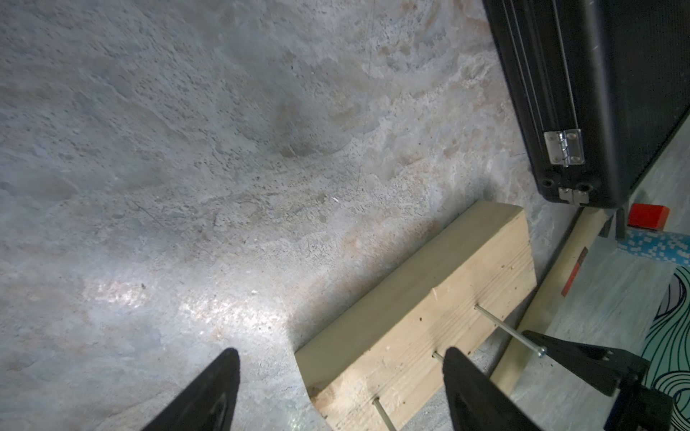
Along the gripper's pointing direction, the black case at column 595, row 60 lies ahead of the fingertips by 13 cm.
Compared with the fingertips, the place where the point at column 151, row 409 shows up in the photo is lower.
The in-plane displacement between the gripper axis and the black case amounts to 17 cm to the right and 10 cm up.
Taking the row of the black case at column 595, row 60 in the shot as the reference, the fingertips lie below it.
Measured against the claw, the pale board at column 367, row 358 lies right.
